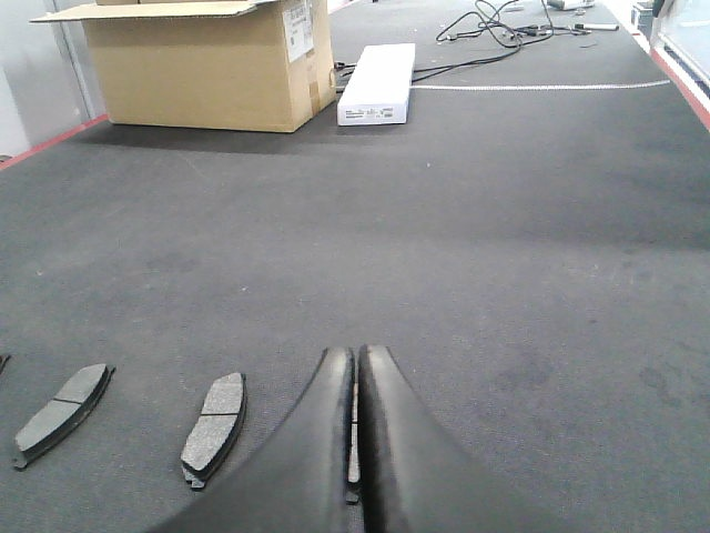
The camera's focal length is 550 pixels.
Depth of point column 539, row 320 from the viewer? Estimated at 21.6 inches.
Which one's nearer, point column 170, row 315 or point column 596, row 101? Point column 170, row 315, by the look of it.
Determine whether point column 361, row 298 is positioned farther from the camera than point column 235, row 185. no
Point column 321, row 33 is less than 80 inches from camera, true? yes
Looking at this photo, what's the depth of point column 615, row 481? Roughly 15.4 inches from the viewpoint.
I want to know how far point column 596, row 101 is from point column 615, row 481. Around 37.0 inches, point to point.
